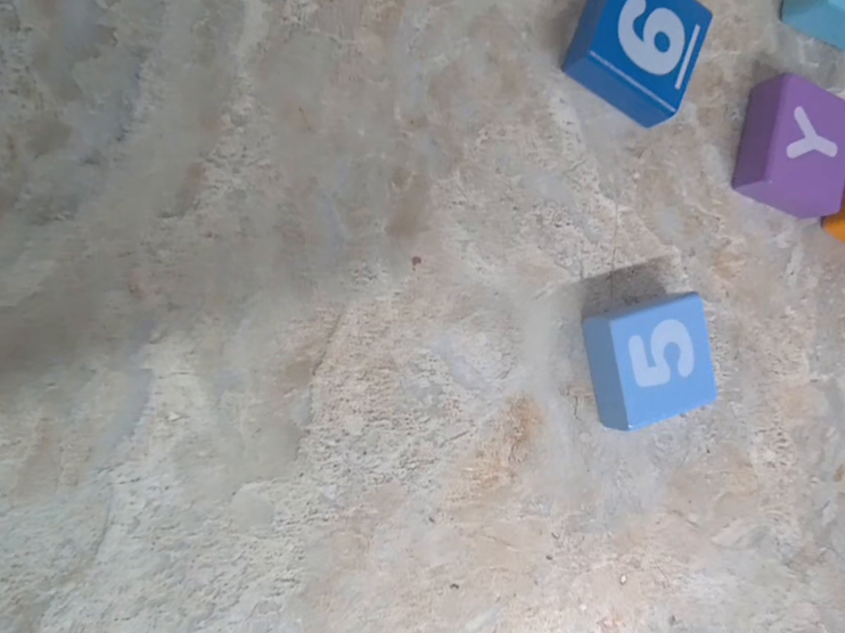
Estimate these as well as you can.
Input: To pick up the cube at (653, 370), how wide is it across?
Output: About 0.03 meters across.
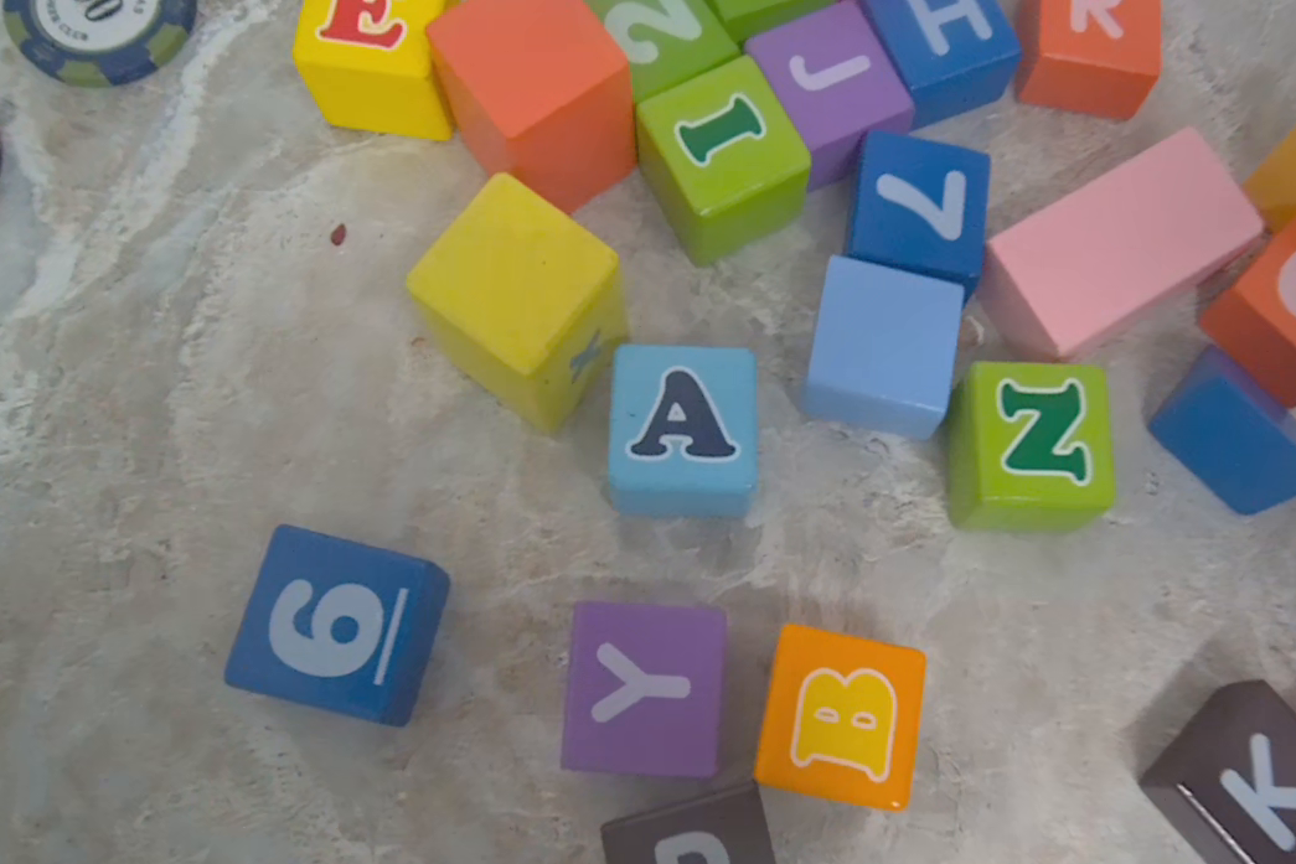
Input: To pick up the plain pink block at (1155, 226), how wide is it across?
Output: About 0.03 meters across.
